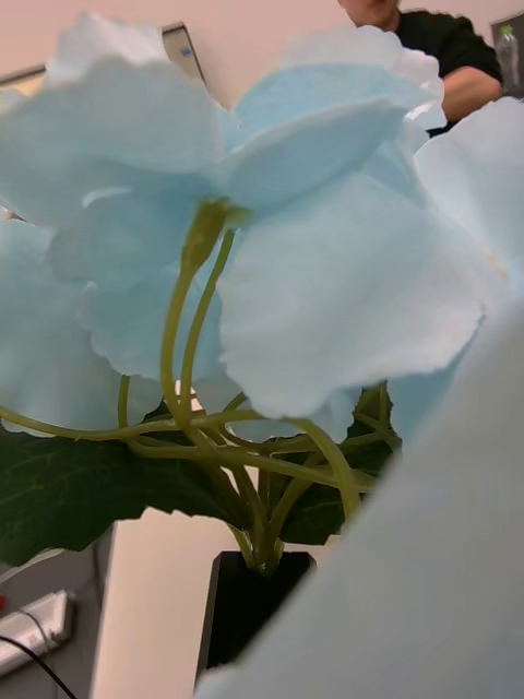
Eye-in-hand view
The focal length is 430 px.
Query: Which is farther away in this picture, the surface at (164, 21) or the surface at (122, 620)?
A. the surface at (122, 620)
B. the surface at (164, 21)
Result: B
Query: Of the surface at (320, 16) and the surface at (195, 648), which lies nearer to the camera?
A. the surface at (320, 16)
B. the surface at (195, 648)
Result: B
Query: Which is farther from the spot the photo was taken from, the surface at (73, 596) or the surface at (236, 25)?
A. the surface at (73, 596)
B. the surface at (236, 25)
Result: B
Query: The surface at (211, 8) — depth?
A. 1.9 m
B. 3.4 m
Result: A
